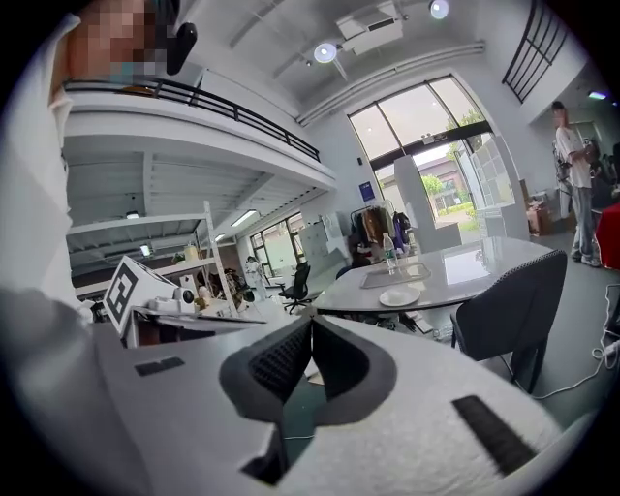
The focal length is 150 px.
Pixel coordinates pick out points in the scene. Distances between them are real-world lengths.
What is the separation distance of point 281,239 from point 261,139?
3.861m

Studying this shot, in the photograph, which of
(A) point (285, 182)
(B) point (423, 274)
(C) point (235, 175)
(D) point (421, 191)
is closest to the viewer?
(B) point (423, 274)

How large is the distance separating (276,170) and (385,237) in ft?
6.861

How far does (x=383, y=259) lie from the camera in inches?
125.22

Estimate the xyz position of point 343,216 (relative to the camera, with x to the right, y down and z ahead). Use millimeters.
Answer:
(846, -695, 3876)

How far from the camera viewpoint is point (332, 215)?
3.647m

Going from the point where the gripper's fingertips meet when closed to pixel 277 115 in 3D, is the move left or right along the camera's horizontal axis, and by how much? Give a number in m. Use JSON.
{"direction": "left", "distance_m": 0.889}

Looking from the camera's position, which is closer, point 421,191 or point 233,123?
point 233,123

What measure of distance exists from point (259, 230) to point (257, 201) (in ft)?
6.308

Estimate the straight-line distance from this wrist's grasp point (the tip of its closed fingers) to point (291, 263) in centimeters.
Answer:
528.4

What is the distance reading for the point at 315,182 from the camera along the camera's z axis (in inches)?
126.60

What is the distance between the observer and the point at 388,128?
3.129 meters

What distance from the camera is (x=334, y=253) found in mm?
3620

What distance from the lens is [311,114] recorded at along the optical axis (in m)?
3.530

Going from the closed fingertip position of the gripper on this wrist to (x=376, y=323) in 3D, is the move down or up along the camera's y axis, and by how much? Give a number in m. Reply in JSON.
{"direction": "down", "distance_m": 0.721}

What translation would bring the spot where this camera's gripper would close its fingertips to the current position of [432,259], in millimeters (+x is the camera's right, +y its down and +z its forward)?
(748, 53, 640)

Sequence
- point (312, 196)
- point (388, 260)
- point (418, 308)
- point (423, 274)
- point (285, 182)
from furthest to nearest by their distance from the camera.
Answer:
point (312, 196) > point (285, 182) > point (388, 260) > point (423, 274) > point (418, 308)

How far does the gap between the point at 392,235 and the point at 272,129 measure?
3497 millimetres

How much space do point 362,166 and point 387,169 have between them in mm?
726

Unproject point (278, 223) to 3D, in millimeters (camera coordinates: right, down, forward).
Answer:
(-1272, -708, 5376)

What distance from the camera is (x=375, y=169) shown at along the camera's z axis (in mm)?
3550

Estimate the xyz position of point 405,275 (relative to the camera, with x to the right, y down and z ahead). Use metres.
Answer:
(0.489, 0.177, 0.680)

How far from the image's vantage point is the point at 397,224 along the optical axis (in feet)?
9.723

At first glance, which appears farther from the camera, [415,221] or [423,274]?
[415,221]

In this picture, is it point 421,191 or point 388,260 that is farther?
point 421,191

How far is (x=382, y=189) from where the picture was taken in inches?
142.58

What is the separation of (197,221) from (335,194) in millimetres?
3466
